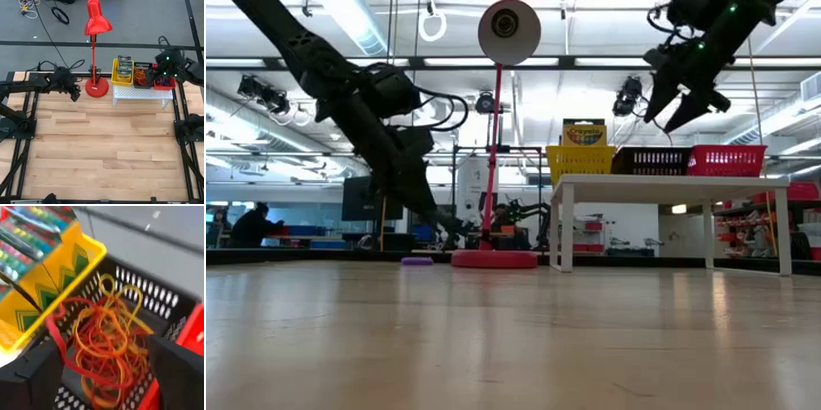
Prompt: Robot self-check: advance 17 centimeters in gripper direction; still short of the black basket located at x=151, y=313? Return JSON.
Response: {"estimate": false}

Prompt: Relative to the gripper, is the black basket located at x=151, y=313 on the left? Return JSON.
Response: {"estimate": false}

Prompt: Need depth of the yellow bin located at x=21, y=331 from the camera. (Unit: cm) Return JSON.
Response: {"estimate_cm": 17.5}

